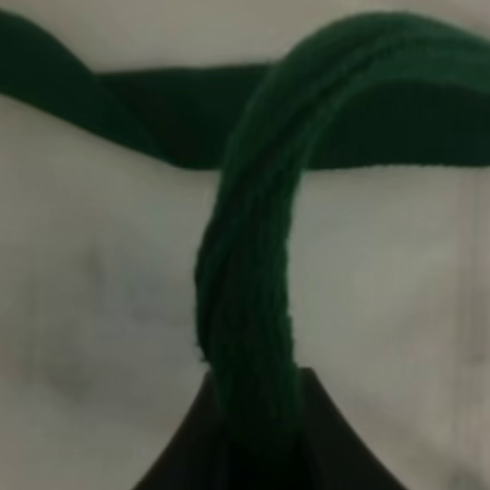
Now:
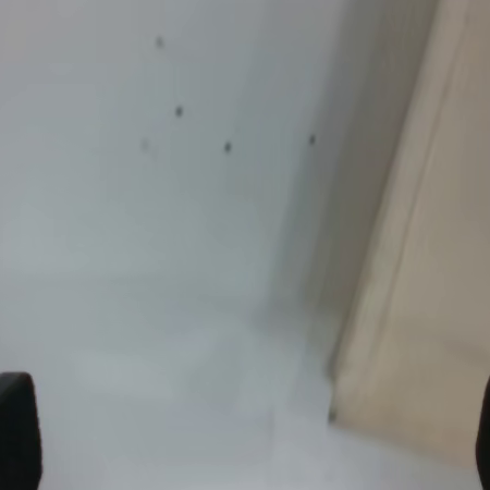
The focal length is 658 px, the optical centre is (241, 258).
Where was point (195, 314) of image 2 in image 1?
out of view
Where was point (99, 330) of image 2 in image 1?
out of view
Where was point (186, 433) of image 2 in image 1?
out of view
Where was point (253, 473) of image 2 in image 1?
out of view
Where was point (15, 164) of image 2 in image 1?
out of view
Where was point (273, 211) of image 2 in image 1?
out of view
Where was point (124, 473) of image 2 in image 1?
out of view
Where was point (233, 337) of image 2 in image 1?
out of view
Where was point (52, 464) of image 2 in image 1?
out of view
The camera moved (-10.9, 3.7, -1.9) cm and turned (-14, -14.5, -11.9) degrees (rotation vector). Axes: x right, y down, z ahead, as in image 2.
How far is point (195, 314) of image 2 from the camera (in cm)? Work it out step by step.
Match in image 1: out of view, so can't triangulate
Depth ≈ 33.5 cm
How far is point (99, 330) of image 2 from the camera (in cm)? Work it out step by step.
Match in image 1: out of view, so can't triangulate
Depth ≈ 33.8 cm
